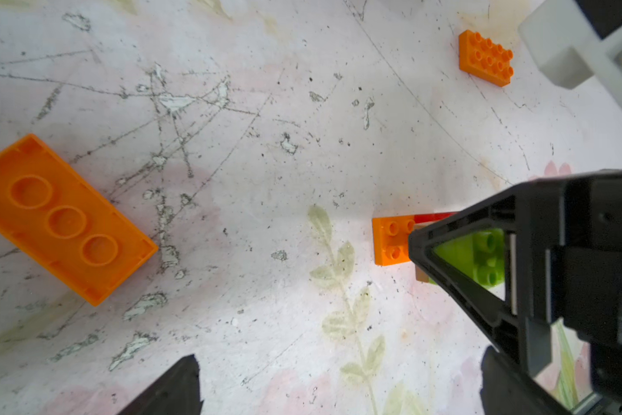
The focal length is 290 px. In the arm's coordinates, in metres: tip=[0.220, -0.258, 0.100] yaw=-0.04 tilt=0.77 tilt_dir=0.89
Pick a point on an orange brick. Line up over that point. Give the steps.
Orange brick: pixel (25, 190)
Where the gripper would land: (267, 316)
Gap right in the picture ~ -0.102 m
Gap up in the picture ~ 0.059 m
Picture right, in the arm's axes = (cos(yaw), sin(yaw)) = (cos(-0.04), sin(-0.04)) = (0.999, -0.040)
Picture up, in the arm's axes = (-sin(yaw), cos(yaw)) = (0.040, 0.999)
Move = gap right * picture right + gap up * picture up = -0.102 * (0.999, -0.040) + 0.059 * (0.040, 0.999) = (-0.100, 0.063) m
Target = tip + move = (0.220, -0.258) + (-0.100, 0.063) = (0.120, -0.195) m
Distance to move = sqrt((-0.100)**2 + 0.063**2) = 0.118 m
Lined up already (within 0.02 m)? 0.118 >= 0.02, so no
